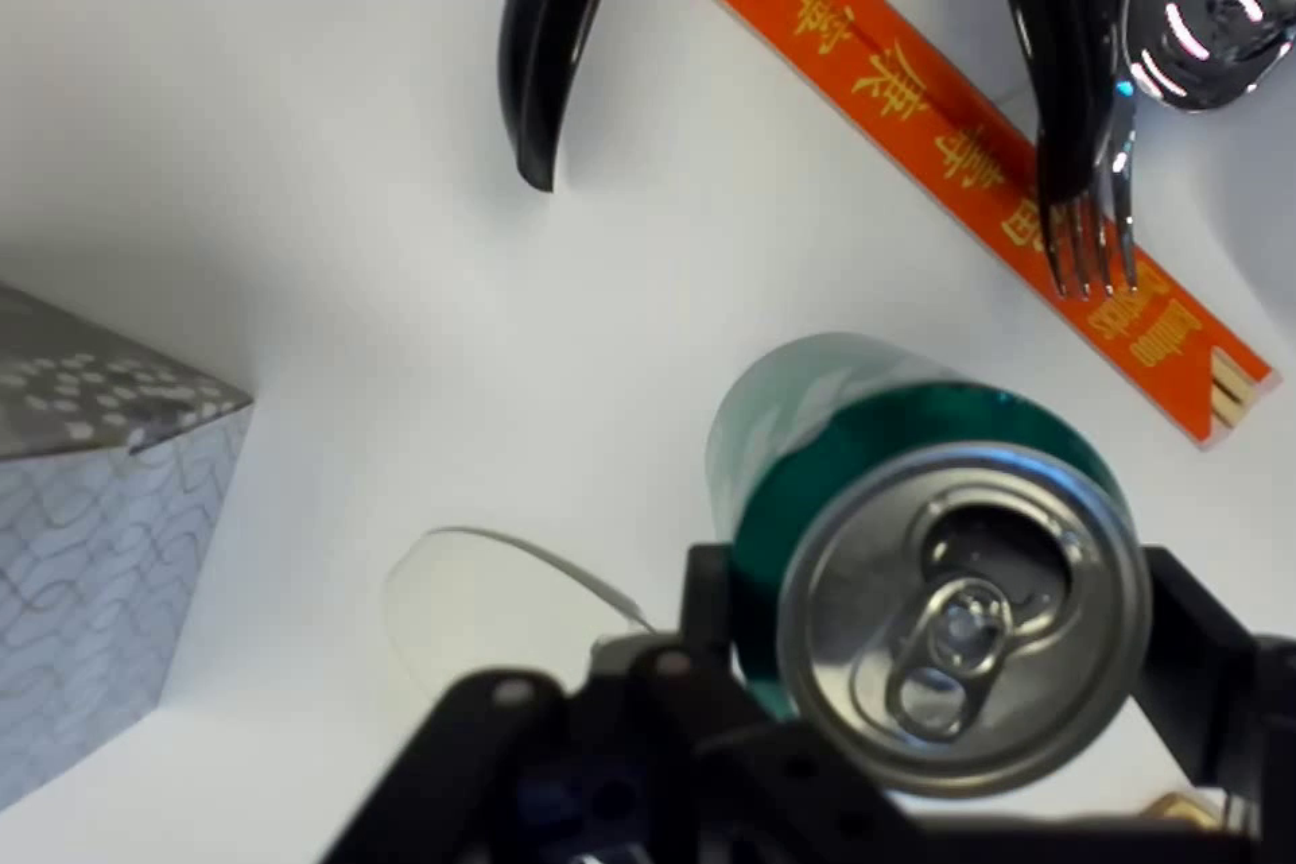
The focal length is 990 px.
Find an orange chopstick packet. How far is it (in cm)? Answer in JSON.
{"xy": [947, 162], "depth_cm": 27.0}
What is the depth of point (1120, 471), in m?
0.290
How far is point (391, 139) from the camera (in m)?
0.278
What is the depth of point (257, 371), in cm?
29.5
